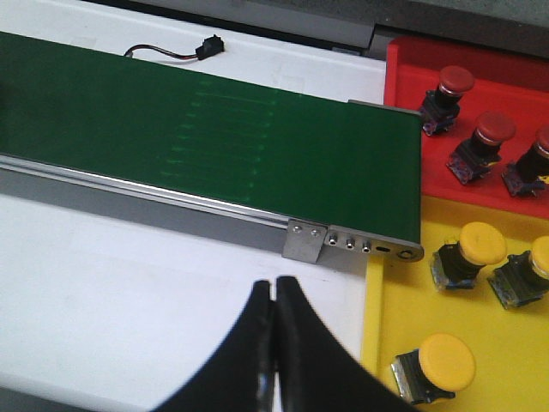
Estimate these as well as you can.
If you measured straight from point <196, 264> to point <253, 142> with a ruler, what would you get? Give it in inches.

About 5.0 inches.

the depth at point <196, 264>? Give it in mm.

Looks like 397 millimeters.

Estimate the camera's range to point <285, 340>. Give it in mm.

Roughly 86 millimeters.

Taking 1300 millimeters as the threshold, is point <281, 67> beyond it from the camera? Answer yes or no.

no

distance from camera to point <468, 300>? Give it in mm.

Roughly 395 millimeters.

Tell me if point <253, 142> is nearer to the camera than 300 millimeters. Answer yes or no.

no

